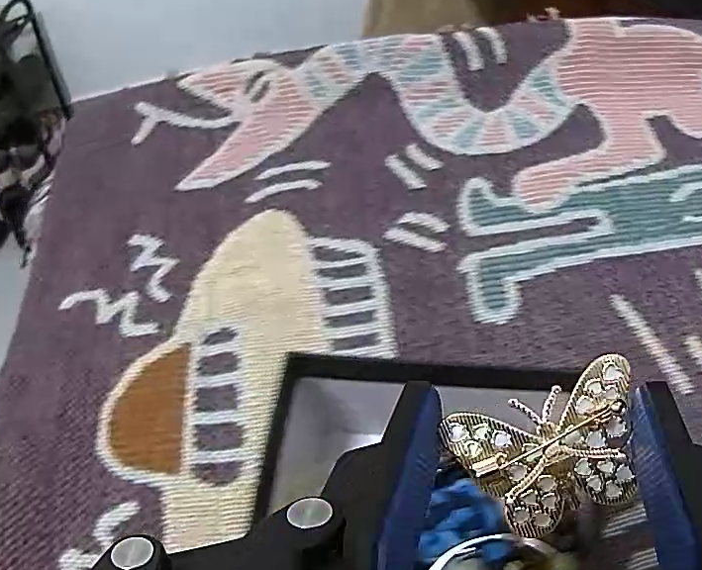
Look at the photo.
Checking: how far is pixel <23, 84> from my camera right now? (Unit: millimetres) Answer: 1459 mm
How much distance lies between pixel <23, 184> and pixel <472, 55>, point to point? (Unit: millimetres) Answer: 1545 mm
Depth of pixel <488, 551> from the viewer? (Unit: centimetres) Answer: 17.4 cm
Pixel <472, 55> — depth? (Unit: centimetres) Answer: 37.4 cm
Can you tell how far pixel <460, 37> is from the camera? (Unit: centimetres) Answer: 37.4 cm
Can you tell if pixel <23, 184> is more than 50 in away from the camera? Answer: yep
